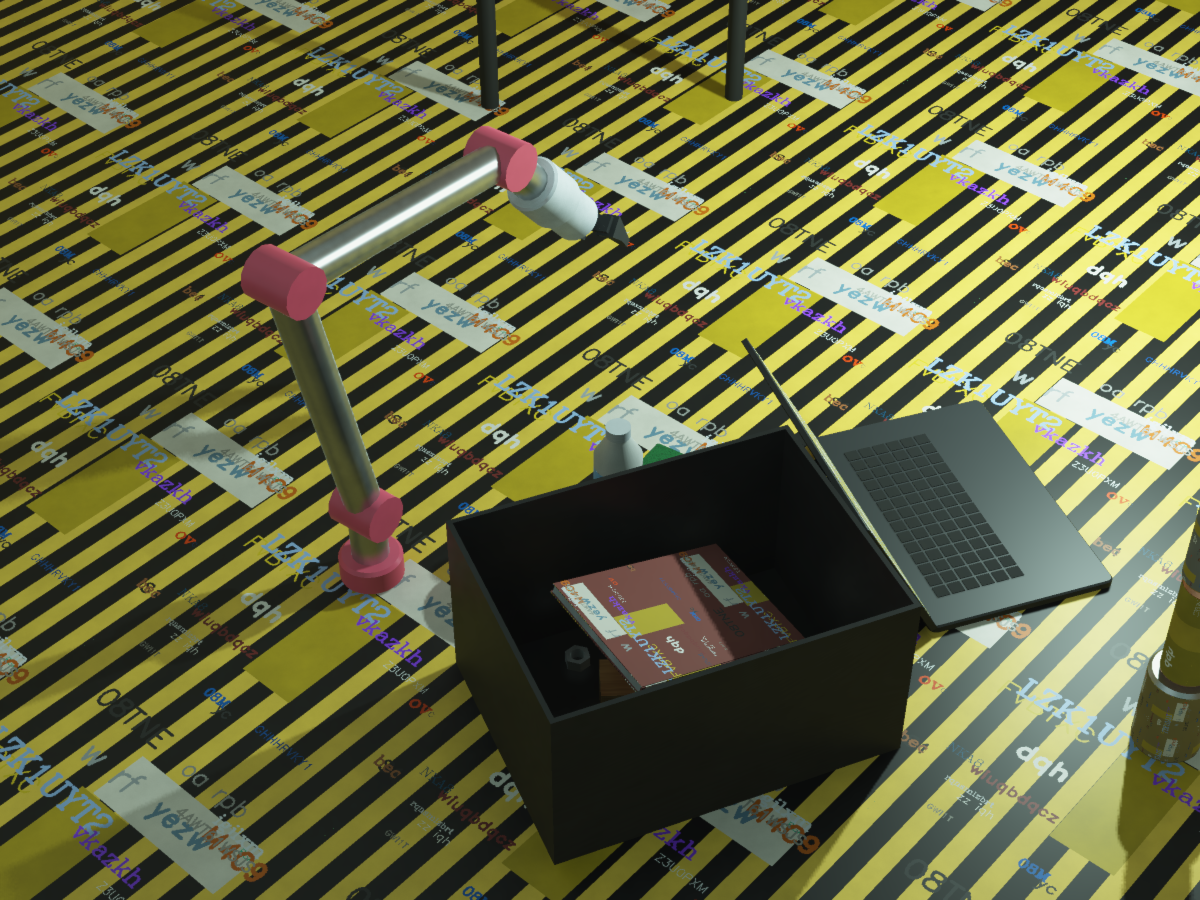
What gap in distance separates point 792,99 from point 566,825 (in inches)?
58.54

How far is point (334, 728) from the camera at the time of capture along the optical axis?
2.178 m

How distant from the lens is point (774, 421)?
255.5cm

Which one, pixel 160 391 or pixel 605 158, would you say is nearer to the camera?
pixel 160 391

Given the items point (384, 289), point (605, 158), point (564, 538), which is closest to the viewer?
point (564, 538)

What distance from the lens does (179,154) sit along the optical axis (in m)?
3.013

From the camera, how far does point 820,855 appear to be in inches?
80.76

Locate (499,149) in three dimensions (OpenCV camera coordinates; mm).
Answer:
(-112, -335, 2239)

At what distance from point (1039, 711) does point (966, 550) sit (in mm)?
243

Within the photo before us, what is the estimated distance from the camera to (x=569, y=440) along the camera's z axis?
252.9 centimetres

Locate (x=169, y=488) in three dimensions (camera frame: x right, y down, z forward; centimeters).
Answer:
(-52.9, 4.7, 246.4)

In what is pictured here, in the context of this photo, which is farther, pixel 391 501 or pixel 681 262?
pixel 681 262

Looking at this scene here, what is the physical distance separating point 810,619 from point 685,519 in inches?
7.56

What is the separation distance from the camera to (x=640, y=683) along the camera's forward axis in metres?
2.016

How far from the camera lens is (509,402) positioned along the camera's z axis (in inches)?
101.73

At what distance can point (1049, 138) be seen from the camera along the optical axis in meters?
3.042

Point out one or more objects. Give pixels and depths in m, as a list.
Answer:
- can [1166, 717]: 2.094 m
- nut [577, 653]: 2.247 m

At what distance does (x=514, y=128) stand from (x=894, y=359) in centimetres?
76.3
